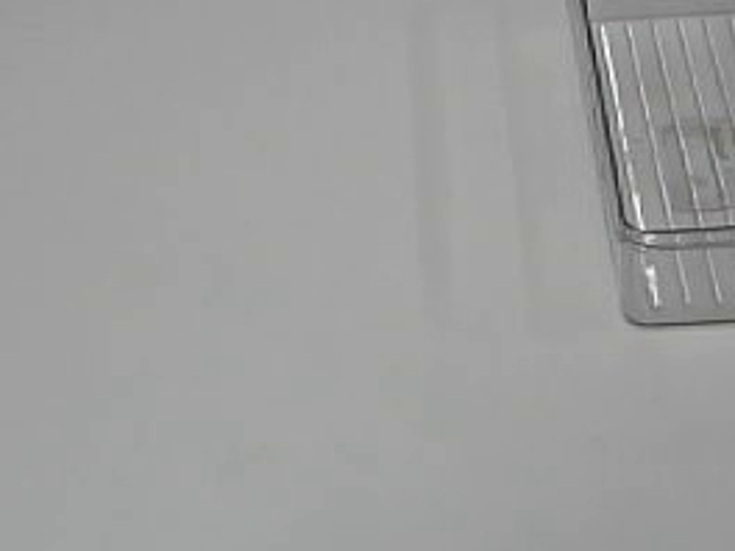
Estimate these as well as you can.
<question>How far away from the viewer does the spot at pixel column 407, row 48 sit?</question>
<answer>The spot at pixel column 407, row 48 sits about 0.581 m away.</answer>
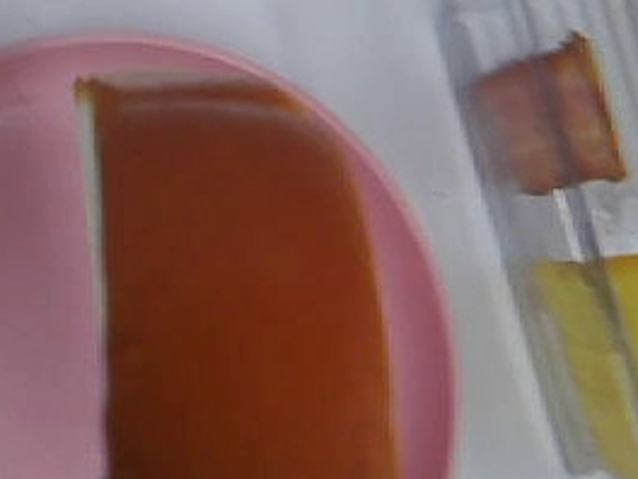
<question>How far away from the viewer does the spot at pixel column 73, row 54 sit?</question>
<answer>The spot at pixel column 73, row 54 sits about 0.332 m away.</answer>
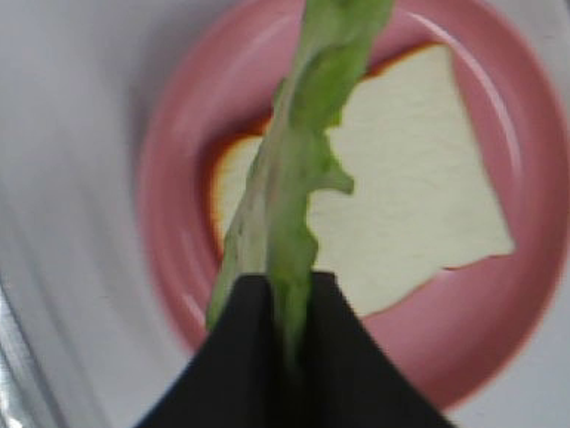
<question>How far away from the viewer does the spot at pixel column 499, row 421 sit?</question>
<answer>The spot at pixel column 499, row 421 sits about 0.385 m away.</answer>
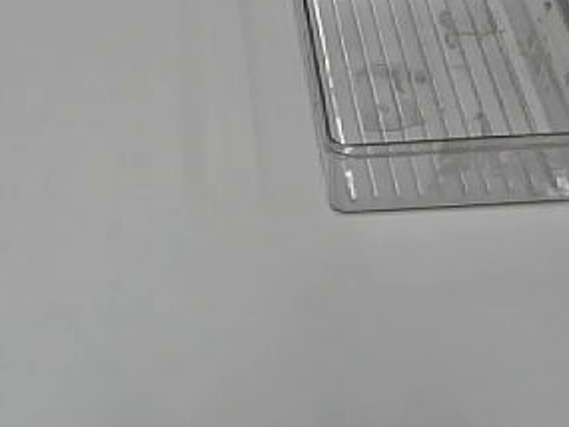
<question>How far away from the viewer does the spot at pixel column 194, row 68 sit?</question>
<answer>The spot at pixel column 194, row 68 sits about 0.542 m away.</answer>
